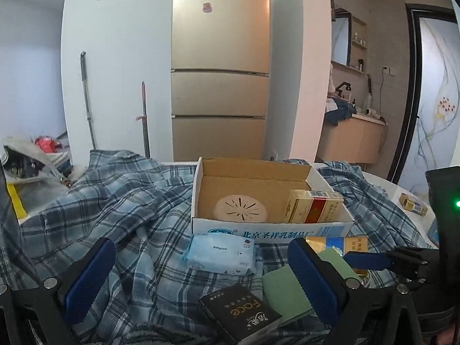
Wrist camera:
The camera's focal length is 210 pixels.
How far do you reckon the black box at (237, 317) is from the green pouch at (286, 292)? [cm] 6.5 cm
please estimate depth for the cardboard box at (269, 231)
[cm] 24.7 cm
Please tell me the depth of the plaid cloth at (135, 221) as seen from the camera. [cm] 25.9 cm
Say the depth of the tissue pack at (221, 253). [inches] 8.5 in
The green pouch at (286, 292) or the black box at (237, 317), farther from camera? the green pouch
